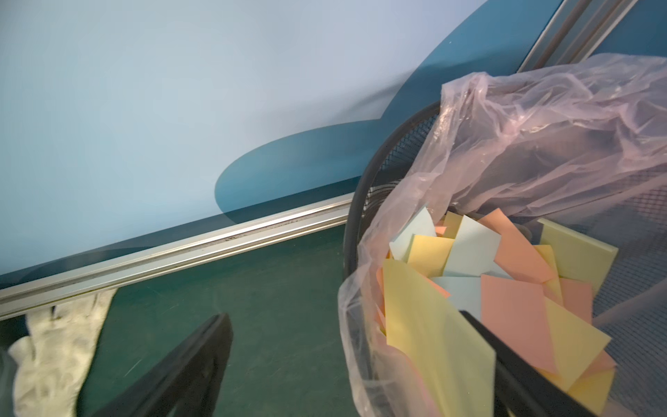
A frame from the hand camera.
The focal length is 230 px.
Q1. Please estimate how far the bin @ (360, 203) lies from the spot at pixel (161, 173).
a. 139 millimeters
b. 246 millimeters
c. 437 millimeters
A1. b.

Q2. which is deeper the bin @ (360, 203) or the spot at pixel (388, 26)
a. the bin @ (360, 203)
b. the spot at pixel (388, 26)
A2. b.

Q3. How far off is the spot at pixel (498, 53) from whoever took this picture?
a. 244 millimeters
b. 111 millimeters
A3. a.

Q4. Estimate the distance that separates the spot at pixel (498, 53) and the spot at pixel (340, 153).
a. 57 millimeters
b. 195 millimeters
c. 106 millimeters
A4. b.

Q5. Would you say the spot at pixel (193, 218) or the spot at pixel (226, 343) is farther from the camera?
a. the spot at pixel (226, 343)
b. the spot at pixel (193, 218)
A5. b.

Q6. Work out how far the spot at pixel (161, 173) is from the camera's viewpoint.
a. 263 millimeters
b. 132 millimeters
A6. a.

